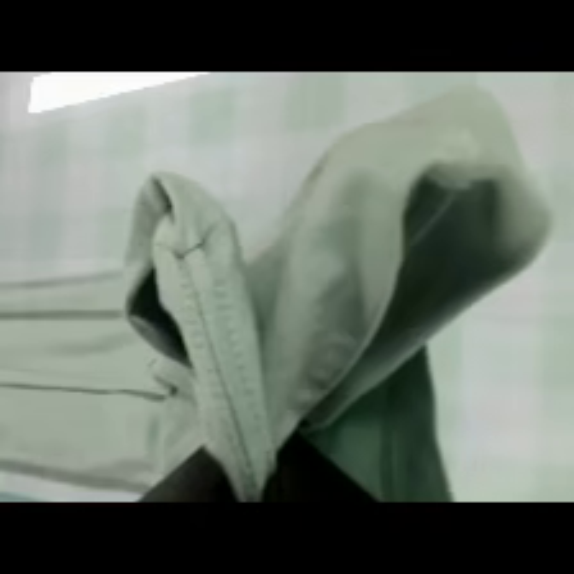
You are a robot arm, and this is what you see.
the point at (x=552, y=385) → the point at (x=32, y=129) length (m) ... 0.445
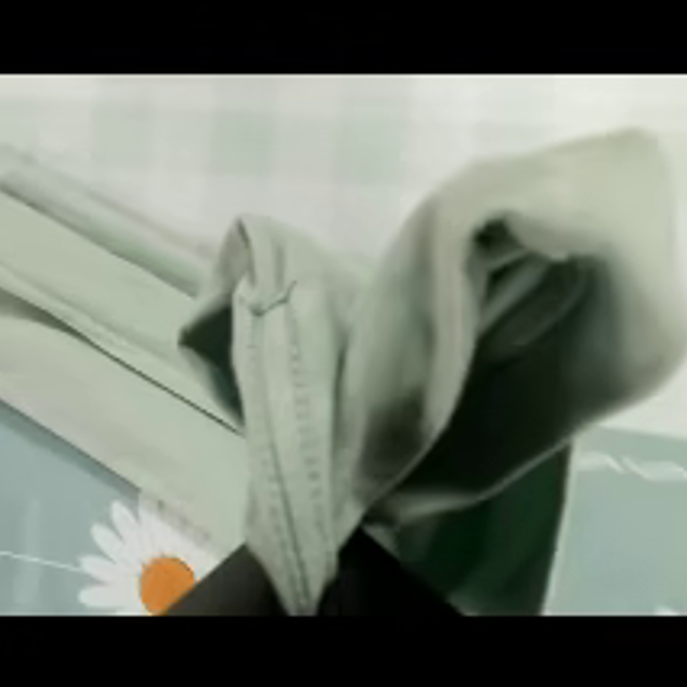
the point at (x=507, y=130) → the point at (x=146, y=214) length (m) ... 0.226
